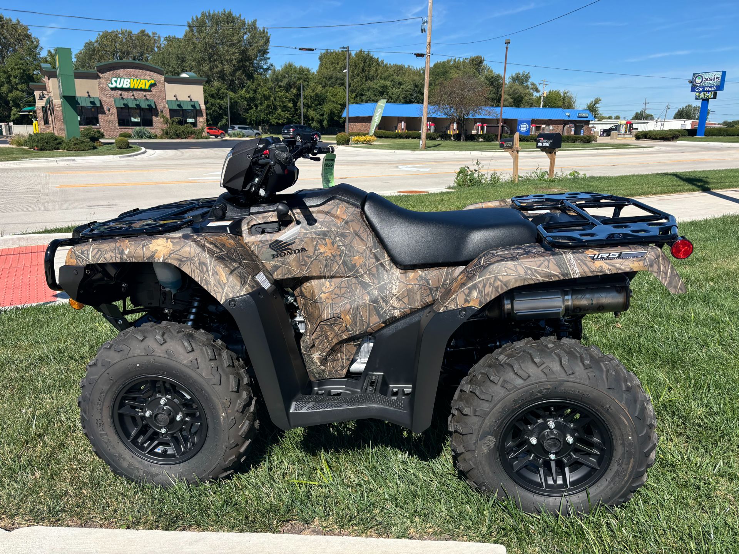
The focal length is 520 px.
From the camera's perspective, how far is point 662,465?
2693 mm

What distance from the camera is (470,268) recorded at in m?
2.38

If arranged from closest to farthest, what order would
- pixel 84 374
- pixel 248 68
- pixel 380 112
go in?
pixel 84 374
pixel 380 112
pixel 248 68

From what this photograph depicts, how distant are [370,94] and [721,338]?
74.5 metres

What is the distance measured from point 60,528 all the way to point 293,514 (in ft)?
3.37

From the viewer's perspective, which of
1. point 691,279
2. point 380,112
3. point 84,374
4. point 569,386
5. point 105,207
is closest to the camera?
point 569,386

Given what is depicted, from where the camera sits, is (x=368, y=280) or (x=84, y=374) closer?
(x=368, y=280)

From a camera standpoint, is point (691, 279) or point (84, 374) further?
point (691, 279)

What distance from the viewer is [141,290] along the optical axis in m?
2.88

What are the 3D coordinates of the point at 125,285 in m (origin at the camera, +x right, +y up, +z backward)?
(-1.31, -0.05, -2.80)

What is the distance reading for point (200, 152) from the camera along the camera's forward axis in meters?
30.5

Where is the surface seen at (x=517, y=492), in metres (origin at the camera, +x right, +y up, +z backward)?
(0.67, -0.98, -2.37)

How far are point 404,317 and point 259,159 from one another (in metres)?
1.02

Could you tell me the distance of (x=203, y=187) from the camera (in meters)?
14.0

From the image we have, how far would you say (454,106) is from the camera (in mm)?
48969

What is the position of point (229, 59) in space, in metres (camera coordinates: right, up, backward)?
(-20.23, 31.39, -75.38)

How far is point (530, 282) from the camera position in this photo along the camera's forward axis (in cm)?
224

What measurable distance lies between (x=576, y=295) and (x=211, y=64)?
83.1 m

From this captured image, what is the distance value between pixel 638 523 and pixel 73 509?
263 cm

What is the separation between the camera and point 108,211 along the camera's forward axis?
10.5 meters

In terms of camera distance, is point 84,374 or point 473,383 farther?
point 84,374

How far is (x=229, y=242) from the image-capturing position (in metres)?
2.50

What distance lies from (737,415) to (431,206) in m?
7.13
